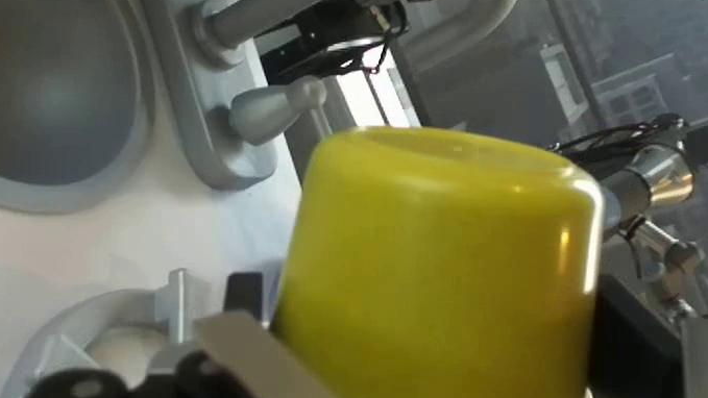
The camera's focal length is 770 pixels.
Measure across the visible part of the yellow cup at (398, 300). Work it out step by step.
Actual size ≈ 5.5 cm
Edges: (279, 291), (593, 315)
Size in the image = √((593 - 279)² + (315 - 291)²) = 315 px
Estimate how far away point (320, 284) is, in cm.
13.1
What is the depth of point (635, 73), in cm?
322.2
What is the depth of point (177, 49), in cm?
36.7
